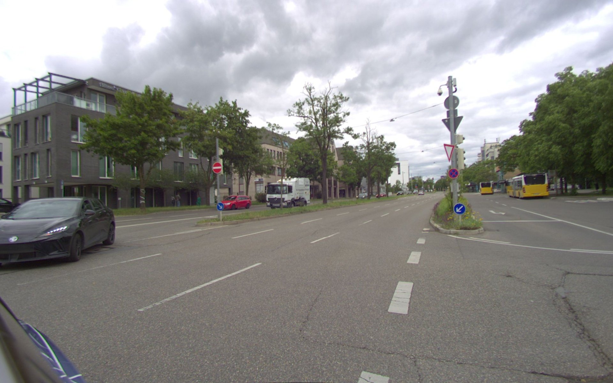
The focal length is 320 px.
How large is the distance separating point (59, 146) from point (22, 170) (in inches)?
275

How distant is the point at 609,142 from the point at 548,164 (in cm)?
583

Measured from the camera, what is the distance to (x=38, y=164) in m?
33.0

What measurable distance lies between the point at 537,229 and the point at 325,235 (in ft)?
26.6

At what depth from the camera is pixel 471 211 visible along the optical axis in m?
11.8

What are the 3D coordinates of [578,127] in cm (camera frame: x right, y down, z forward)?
(3155, -694, 3625)

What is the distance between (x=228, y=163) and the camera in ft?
143

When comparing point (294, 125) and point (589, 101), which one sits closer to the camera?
point (294, 125)

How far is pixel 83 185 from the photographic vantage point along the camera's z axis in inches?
1391

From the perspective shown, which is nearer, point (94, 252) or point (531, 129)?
point (94, 252)

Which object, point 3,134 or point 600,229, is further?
point 3,134

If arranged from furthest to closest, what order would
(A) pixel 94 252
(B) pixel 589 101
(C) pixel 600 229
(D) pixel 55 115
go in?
1. (B) pixel 589 101
2. (D) pixel 55 115
3. (C) pixel 600 229
4. (A) pixel 94 252

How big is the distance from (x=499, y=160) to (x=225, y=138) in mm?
65101

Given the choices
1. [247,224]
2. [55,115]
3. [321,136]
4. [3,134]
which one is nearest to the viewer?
[247,224]

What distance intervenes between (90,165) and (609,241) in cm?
3963

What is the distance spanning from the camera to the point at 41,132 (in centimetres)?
3235

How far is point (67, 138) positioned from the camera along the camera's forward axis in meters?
31.7

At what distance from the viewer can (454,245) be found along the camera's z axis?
8.93 meters

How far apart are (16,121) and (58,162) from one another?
979cm

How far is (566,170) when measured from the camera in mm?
38907

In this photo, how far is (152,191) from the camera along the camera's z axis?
45.7 m

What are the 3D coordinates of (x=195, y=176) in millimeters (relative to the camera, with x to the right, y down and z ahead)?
(-13883, -1689, 41542)

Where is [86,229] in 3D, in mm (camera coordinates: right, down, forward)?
(-5635, 999, 8351)
